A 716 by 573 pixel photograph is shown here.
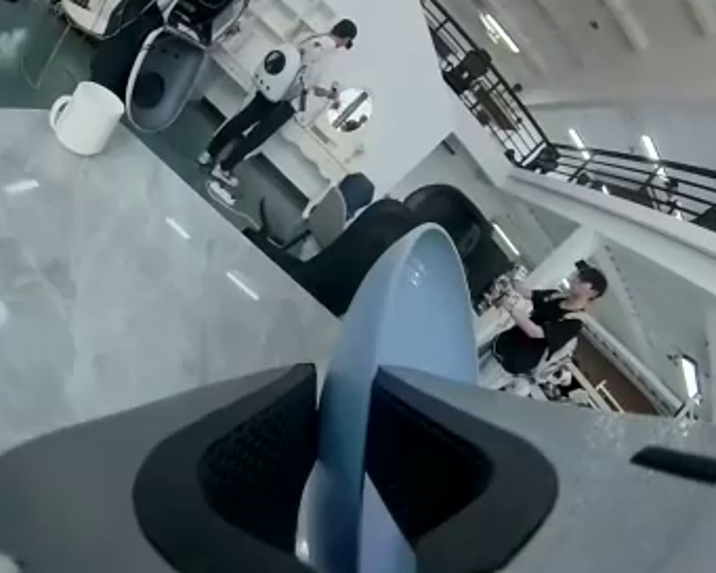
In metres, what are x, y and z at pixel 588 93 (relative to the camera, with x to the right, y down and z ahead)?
(4.100, -3.088, 4.117)

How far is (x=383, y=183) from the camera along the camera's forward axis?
364.0 centimetres

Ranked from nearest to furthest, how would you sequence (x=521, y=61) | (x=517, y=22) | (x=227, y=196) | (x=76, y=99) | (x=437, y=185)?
1. (x=76, y=99)
2. (x=437, y=185)
3. (x=227, y=196)
4. (x=517, y=22)
5. (x=521, y=61)

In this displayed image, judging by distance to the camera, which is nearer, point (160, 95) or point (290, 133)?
point (160, 95)

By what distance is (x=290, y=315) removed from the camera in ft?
1.98

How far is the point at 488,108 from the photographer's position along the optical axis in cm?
448.1

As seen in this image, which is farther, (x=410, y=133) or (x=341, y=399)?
(x=410, y=133)

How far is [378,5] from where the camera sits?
2.52 metres

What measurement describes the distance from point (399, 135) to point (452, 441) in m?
3.77

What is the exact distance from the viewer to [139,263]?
37.3 cm

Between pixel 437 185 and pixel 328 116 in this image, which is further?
pixel 328 116

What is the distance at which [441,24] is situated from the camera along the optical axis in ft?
12.24

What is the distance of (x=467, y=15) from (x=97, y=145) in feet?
21.96

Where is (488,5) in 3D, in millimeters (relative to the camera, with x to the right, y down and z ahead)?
(2582, -5073, 4187)

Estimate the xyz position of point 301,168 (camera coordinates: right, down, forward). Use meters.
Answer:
(-0.656, -1.346, 3.419)

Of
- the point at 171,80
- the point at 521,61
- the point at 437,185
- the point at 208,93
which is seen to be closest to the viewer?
the point at 437,185

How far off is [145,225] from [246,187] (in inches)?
98.37

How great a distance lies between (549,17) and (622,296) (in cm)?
499.5

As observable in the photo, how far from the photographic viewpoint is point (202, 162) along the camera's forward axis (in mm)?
2275

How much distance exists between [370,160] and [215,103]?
1927mm

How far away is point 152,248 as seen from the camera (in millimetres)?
407

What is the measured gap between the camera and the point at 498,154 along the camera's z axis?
474.9 cm

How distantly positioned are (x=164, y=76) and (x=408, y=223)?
1.17 meters
